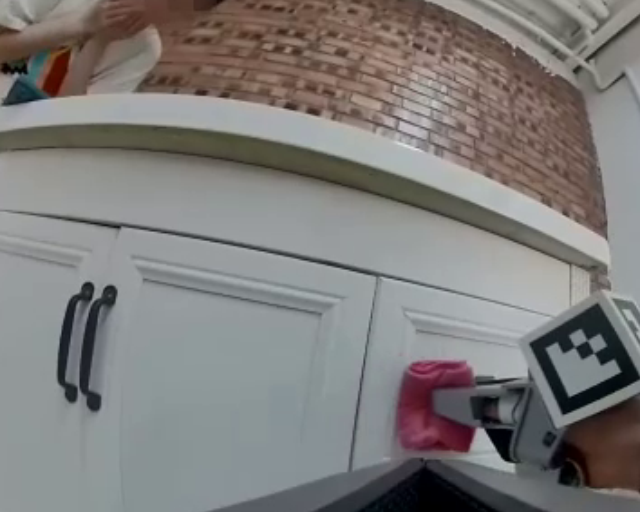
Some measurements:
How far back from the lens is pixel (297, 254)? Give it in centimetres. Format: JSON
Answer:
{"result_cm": 29.5}
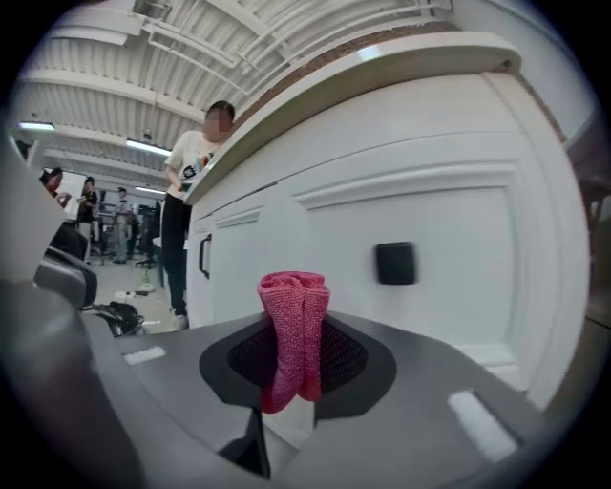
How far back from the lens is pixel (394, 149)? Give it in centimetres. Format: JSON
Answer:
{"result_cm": 10.6}
